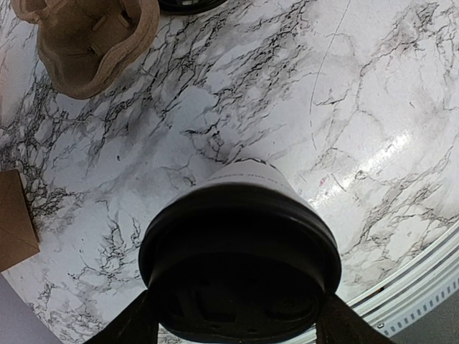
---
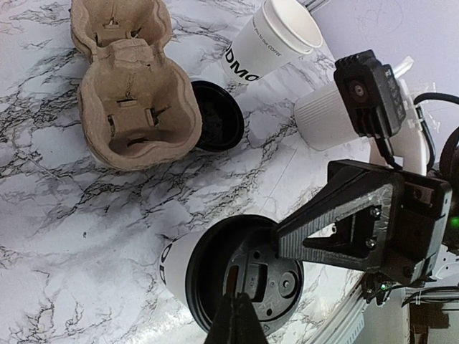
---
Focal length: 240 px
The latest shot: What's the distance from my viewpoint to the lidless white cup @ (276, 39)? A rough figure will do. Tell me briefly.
The camera sees the lidless white cup @ (276, 39) at a depth of 241mm.

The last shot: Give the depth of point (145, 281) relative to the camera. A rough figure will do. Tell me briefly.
Point (145, 281) sits 206mm from the camera.

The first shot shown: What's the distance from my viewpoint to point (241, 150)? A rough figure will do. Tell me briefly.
The z-distance from the camera to point (241, 150) is 202mm.

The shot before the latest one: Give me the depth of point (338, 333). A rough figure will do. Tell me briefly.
From the lens, point (338, 333) is about 66mm away.

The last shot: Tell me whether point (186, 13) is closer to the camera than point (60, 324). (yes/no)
no

